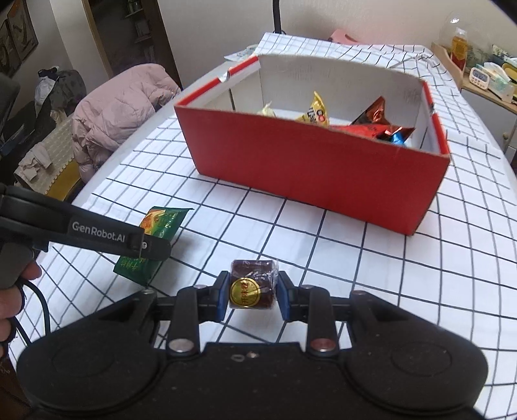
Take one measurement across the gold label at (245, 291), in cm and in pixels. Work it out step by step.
Real size: about 1.7 cm
Opposite edges: (244, 306), (246, 277)
Size in pixels = sqrt((246 - 244)^2 + (306 - 277)^2) = 29 px
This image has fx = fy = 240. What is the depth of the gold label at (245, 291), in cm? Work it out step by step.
Depth = focal length * real size / size in pixels = 240 * 1.7 / 29 = 14.1 cm
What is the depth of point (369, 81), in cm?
28.8
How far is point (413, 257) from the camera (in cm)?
20.3
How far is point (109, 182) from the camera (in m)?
0.35
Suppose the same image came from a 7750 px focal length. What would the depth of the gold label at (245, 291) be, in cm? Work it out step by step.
Depth = focal length * real size / size in pixels = 7750 * 1.7 / 29 = 454.3 cm
